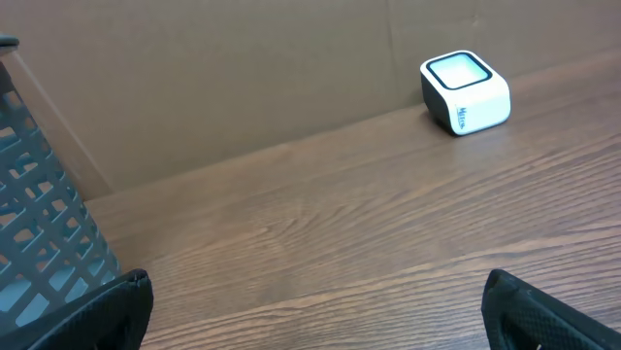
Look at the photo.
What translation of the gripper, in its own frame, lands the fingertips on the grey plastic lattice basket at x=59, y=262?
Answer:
22.2 centimeters left; 11.6 centimeters down; 14.2 centimeters forward
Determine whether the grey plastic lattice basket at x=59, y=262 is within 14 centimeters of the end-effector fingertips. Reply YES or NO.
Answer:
NO
